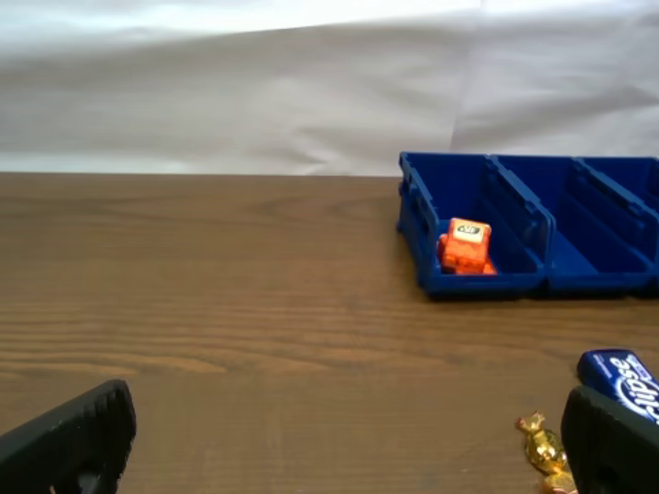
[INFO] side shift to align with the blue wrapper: right by 17.6 centimeters
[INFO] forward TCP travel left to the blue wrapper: 17.2 centimeters
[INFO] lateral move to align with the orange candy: right by 9.0 centimeters
